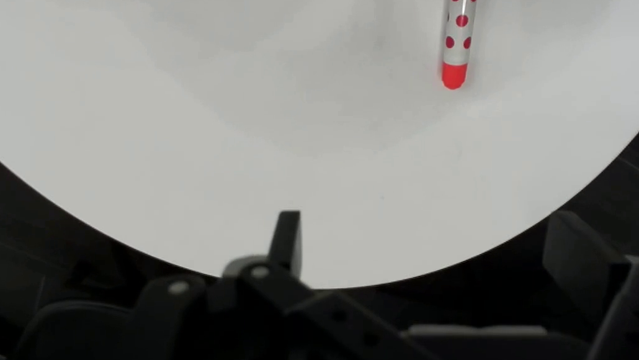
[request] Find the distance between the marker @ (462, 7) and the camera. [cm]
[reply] 27 centimetres
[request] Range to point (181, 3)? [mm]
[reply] 327 millimetres
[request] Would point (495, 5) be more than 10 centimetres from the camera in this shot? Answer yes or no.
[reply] Yes
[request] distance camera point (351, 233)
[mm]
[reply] 433 millimetres
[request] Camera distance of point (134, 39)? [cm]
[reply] 35 centimetres
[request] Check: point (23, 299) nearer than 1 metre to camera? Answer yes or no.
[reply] No
